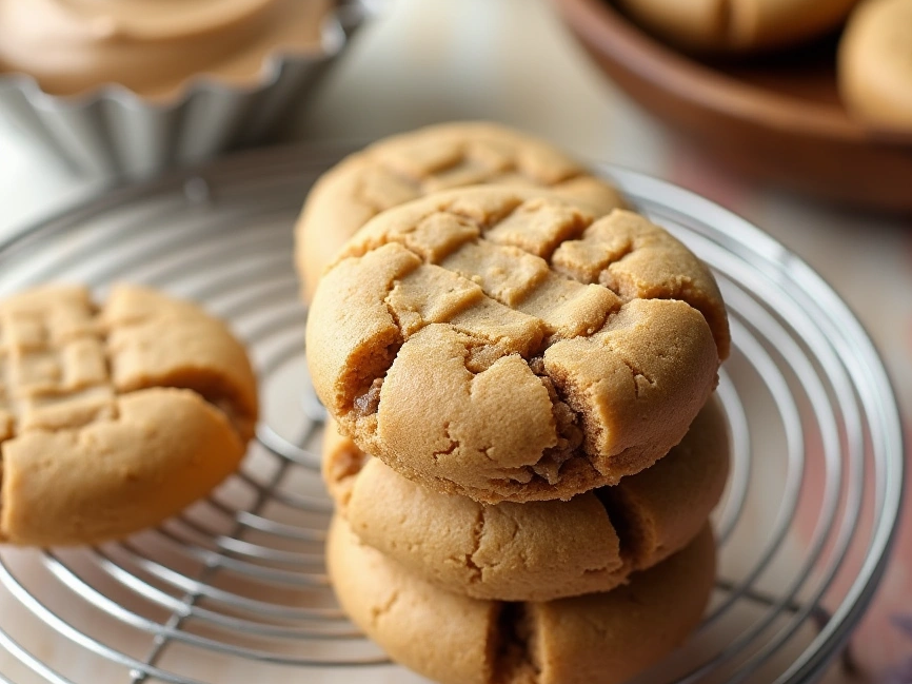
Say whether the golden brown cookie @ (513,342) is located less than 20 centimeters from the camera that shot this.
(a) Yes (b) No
b
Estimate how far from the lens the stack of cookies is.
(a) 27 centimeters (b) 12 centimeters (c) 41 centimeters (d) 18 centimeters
a
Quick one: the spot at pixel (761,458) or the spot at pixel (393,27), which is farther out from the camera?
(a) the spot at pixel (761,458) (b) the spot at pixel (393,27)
b
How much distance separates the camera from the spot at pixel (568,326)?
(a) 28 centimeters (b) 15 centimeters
a
